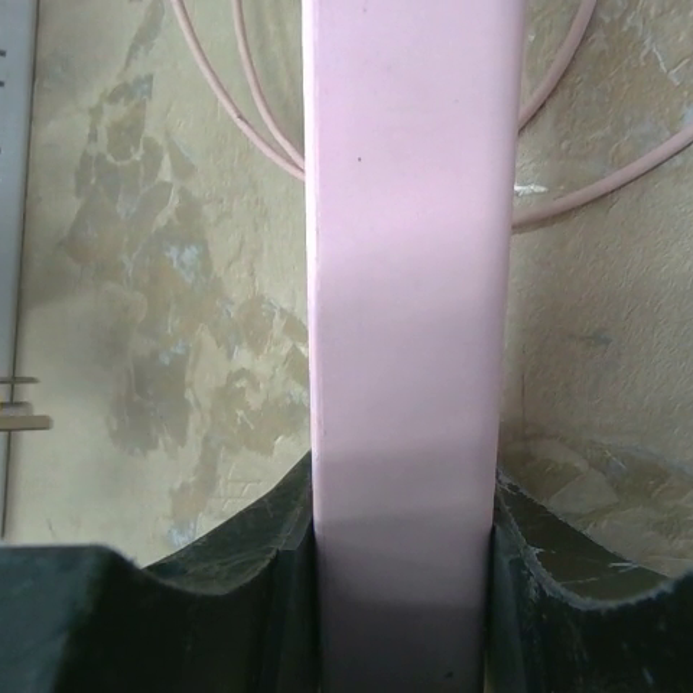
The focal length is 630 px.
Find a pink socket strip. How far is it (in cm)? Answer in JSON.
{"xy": [412, 64], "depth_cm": 7.0}
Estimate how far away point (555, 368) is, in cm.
14.1
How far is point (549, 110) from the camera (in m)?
0.14
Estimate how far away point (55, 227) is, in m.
0.28
